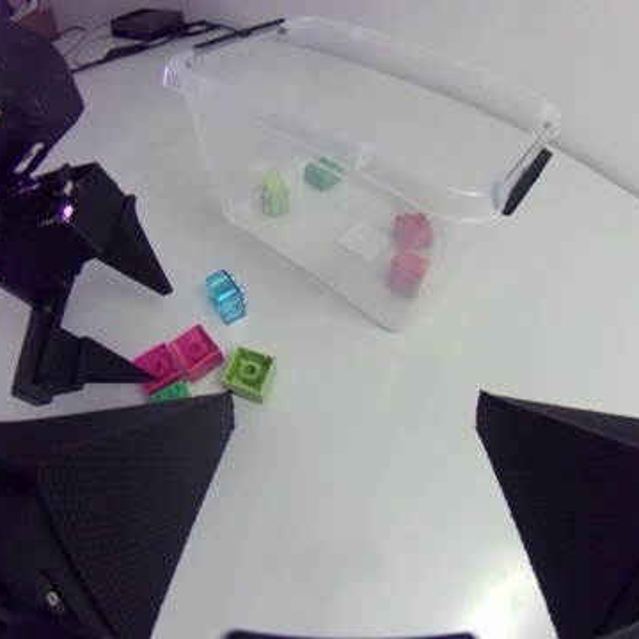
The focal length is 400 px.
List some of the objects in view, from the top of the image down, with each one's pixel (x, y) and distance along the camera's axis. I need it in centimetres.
- clear plastic bin: [373, 162], 19.9 cm
- teal green toy block: [323, 174], 24.8 cm
- teal green toy block: [274, 194], 30.7 cm
- pink toy block: [414, 231], 23.5 cm
- pink toy block: [407, 268], 26.9 cm
- blue translucent toy block: [228, 297], 31.4 cm
- pink toy block: [196, 352], 30.1 cm
- pink toy block: [158, 361], 28.1 cm
- teal green toy block: [249, 375], 29.8 cm

